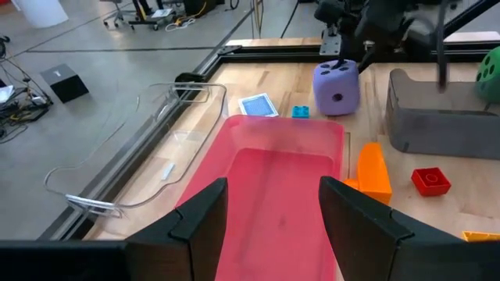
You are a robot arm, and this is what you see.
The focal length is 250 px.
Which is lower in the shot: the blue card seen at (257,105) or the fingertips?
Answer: The fingertips.
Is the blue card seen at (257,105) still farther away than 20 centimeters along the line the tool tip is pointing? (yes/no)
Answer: Yes.
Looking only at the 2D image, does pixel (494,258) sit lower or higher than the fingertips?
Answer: Lower.
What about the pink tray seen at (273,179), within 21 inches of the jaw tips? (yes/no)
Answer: Yes.
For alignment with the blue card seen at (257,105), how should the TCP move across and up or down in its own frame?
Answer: Left 0.1 centimeters; down 5.1 centimeters.
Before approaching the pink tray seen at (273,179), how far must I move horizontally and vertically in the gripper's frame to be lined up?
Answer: Right 2.3 centimeters; down 13.4 centimeters.
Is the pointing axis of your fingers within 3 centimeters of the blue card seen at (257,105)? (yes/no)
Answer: No.
